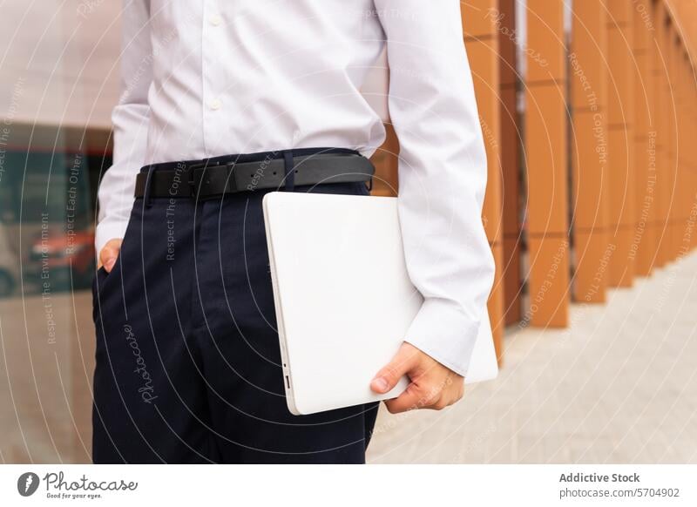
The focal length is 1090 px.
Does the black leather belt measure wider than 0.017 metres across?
yes
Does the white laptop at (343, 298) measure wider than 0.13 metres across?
yes
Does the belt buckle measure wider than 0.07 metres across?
no
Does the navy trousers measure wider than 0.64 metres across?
no
